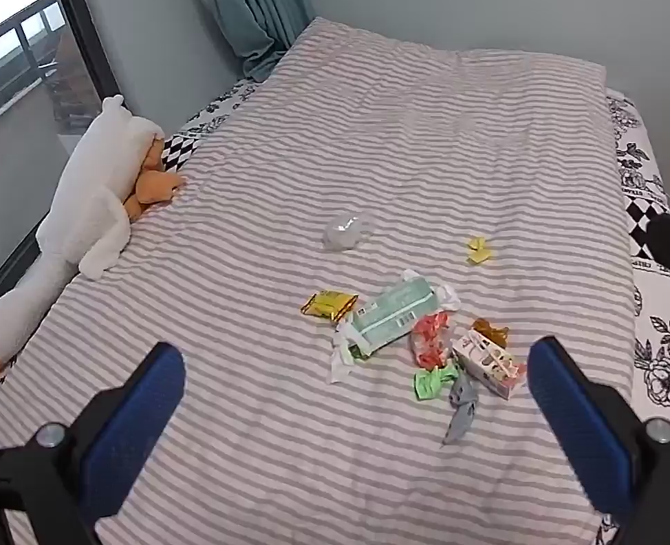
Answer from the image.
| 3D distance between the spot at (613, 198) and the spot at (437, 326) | 511 millimeters |
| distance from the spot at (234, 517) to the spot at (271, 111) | 981 millimeters |
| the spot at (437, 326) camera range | 594 millimeters |
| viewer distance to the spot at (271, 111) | 1093 millimeters |
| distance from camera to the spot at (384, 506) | 507 millimeters |
